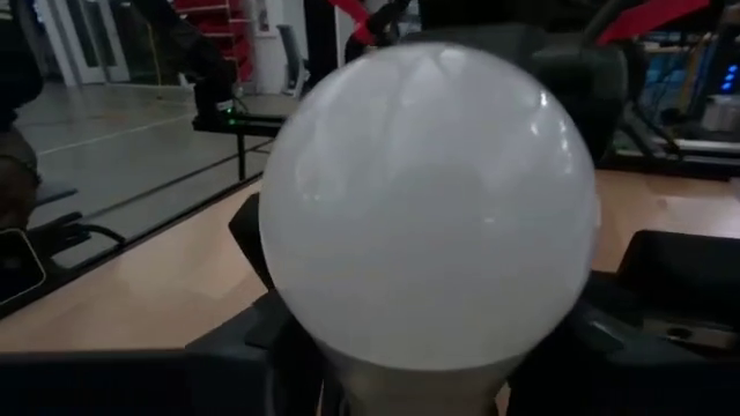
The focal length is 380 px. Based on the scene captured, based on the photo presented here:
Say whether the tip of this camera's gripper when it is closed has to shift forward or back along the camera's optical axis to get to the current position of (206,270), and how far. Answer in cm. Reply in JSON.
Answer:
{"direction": "forward", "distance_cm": 16.9}

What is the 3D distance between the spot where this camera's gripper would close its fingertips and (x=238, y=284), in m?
0.187

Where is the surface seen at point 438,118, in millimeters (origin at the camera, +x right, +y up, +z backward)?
(9, 14, -55)

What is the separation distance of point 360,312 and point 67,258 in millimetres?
306

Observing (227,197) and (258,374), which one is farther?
(227,197)

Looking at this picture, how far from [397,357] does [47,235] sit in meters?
0.301

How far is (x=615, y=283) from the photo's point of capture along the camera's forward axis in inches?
5.17

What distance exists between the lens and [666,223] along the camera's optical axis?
1.091ft

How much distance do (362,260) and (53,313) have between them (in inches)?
10.86

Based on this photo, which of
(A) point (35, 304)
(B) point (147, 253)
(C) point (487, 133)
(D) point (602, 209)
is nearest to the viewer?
(C) point (487, 133)

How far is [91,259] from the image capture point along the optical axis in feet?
0.943

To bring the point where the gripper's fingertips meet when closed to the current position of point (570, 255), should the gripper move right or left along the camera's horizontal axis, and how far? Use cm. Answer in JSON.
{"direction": "right", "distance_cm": 1.9}

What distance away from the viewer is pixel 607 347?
0.198ft

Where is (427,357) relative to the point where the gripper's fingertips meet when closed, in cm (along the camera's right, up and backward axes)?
(-0.3, -0.3, 5.2)

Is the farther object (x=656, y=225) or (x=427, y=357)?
(x=656, y=225)

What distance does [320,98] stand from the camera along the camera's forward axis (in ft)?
0.204

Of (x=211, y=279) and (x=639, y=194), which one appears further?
(x=639, y=194)

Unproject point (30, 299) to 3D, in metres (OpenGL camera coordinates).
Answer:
(-0.222, -0.057, -0.244)

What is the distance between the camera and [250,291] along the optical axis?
255mm

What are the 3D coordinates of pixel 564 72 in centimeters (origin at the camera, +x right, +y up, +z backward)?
(5.4, 3.9, -10.6)

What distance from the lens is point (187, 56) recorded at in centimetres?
58.2

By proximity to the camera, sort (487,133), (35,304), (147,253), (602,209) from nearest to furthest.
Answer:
(487,133), (35,304), (147,253), (602,209)

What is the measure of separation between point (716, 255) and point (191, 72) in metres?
0.667

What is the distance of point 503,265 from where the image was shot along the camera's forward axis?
0.054 metres

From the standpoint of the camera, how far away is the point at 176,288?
10.23 inches

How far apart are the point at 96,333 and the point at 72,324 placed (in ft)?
0.072

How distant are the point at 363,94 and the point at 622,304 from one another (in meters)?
0.116
